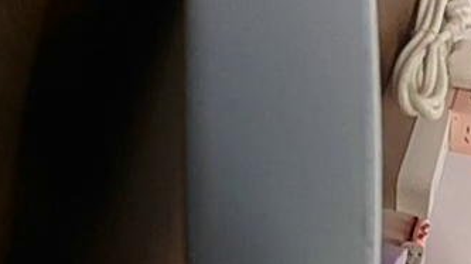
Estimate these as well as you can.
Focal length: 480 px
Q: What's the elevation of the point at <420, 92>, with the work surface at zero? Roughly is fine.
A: 21 mm
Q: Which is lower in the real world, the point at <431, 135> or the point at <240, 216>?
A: the point at <431, 135>
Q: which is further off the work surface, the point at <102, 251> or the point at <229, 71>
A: the point at <229, 71>
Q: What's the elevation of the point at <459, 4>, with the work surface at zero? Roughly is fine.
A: 30 mm
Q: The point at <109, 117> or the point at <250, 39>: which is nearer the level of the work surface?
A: the point at <109, 117>
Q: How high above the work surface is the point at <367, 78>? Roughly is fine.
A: 49 mm
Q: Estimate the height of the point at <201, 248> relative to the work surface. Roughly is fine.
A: 34 mm
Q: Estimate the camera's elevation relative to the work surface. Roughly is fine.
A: 64 mm
